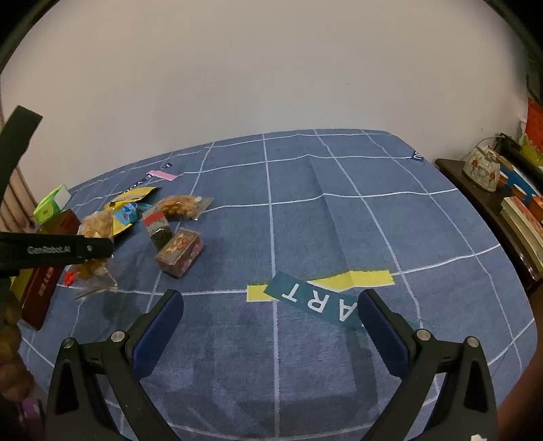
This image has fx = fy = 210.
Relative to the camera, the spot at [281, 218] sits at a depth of 0.25 m.
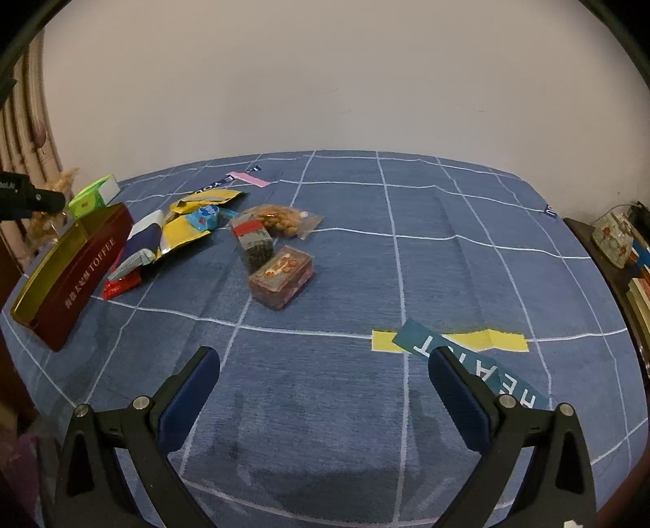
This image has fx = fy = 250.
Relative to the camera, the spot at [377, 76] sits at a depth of 0.35 m.
